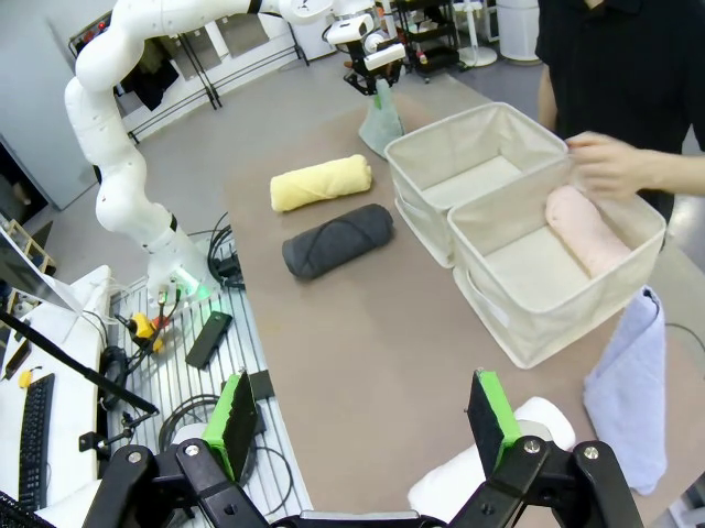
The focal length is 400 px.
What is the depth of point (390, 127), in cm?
85.8
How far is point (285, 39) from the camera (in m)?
3.71
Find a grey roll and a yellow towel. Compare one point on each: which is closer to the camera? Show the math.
Grey roll: pixel (346, 237), depth ≈ 71.3 cm
Yellow towel: pixel (344, 176), depth ≈ 83.0 cm
Depths: 71.3 < 83.0
Closer: grey roll
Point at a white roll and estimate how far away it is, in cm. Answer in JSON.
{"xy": [438, 495], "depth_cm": 40.1}
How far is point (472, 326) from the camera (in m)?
0.60
